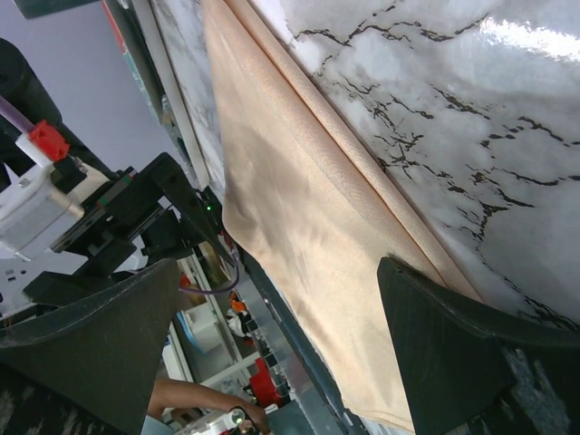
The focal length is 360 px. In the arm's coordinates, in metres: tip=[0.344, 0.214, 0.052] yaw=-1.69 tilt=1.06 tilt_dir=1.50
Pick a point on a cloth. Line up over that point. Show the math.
Cloth: pixel (313, 207)
Where the gripper would land: (355, 227)
Offset right in the image: about -0.035 m
Offset up in the image: about -0.023 m, ignoring height (the point only appears above the landing spot because of the viewpoint)
Image right, in the arm's axes = (cos(yaw), sin(yaw)) = (cos(-1.69), sin(-1.69)) = (-0.119, -0.993)
Image up, in the arm's axes = (-sin(yaw), cos(yaw)) = (0.993, -0.119)
Move = offset right * image right + offset up * image up = -0.035 * (-0.119, -0.993) + (-0.023) * (0.993, -0.119) = (-0.019, 0.037) m
New position = tip + move = (0.344, 0.214) + (-0.019, 0.037) = (0.325, 0.251) m
Distance to move = sqrt((-0.019)^2 + 0.037^2) = 0.042 m
Lined up already (within 0.02 m)? 0.042 >= 0.02, so no
